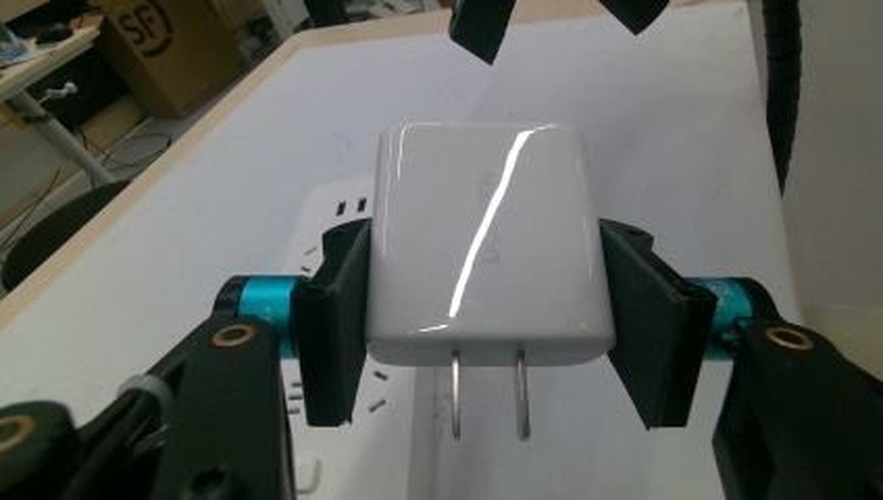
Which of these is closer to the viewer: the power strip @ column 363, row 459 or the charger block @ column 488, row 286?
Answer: Looks like the charger block.
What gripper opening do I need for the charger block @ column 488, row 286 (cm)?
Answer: Approximately 4.0 cm.
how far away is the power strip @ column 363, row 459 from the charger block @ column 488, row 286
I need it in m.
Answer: The distance is about 0.131 m.
